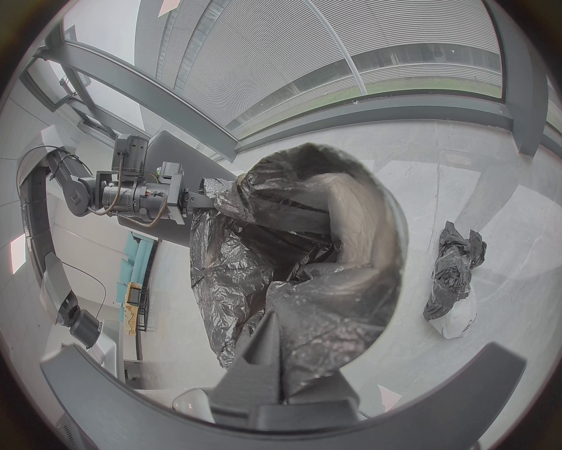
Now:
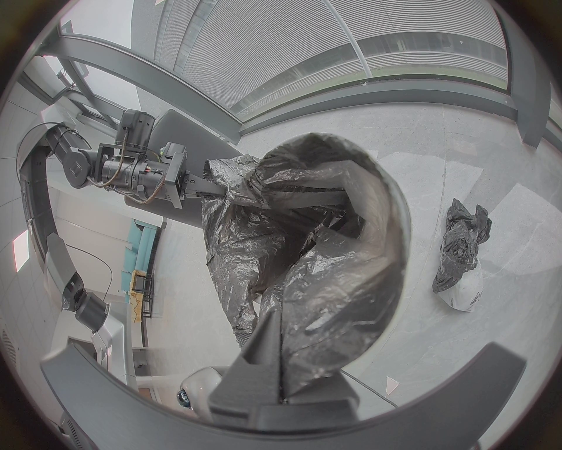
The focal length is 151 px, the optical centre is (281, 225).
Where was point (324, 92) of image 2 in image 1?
[317, 111]
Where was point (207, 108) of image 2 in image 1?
[204, 126]
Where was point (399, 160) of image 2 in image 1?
[391, 180]
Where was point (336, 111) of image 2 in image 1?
[328, 130]
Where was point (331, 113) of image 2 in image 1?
[323, 133]
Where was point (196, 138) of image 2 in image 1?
[188, 161]
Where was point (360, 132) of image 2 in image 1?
[352, 152]
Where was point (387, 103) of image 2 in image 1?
[380, 121]
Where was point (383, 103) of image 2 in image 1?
[375, 122]
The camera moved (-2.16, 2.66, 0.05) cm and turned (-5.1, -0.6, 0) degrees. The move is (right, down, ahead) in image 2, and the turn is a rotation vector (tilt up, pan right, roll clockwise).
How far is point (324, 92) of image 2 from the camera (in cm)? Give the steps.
Same point in image 1: (317, 111)
Lens distortion: too large to triangulate
Depth: about 48.4 cm
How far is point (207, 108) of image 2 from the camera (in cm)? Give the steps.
Same point in image 1: (204, 126)
Lens distortion: too large to triangulate
Depth: about 79.3 cm
